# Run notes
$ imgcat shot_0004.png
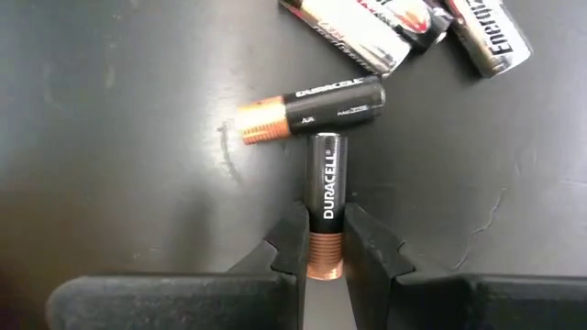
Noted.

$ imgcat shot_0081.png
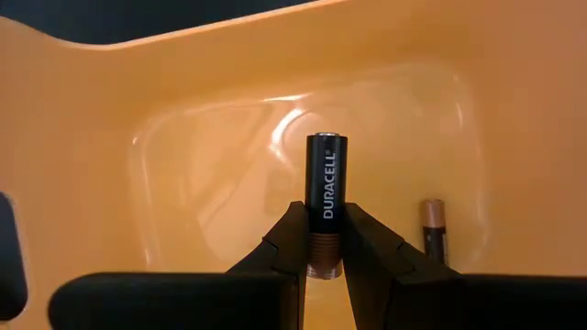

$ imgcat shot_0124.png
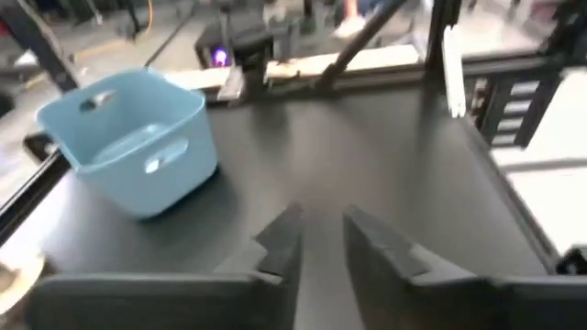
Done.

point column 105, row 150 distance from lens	592 millimetres
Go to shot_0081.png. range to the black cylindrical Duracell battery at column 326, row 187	100 millimetres
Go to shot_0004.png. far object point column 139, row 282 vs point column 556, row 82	Point column 556, row 82
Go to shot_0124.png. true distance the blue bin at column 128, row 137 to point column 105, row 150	50 millimetres
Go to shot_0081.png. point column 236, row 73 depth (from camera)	191 millimetres
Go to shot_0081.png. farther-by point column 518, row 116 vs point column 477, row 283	132 millimetres
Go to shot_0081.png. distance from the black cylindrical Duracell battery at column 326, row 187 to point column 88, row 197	161 millimetres
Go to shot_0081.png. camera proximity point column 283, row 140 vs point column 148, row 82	Point column 148, row 82
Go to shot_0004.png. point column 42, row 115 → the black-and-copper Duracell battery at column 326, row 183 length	121 millimetres
